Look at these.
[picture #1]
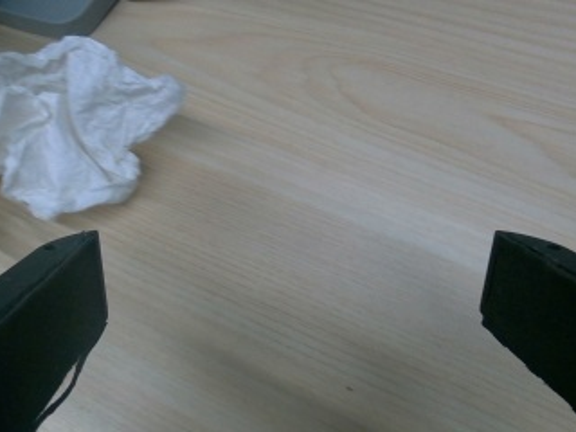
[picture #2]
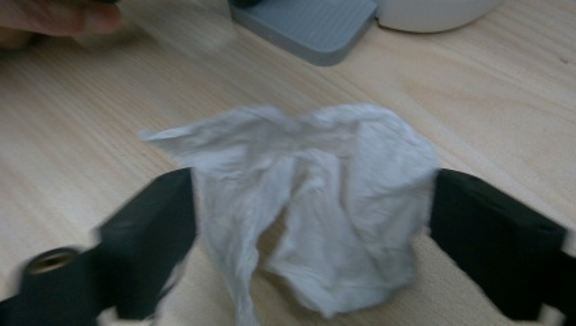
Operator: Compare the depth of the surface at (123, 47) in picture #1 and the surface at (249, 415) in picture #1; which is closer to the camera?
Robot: the surface at (249, 415) in picture #1
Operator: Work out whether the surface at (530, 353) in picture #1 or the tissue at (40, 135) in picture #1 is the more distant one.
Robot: the tissue at (40, 135) in picture #1
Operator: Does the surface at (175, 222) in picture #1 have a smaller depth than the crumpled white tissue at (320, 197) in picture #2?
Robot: no
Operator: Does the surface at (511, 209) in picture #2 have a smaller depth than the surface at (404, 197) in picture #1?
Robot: yes
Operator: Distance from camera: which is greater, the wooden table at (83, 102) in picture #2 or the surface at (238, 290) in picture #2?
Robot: the wooden table at (83, 102) in picture #2
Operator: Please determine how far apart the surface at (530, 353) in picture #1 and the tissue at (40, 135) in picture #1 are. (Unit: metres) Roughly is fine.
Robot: roughly 0.16 m
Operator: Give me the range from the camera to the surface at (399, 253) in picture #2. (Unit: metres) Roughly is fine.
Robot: roughly 0.09 m
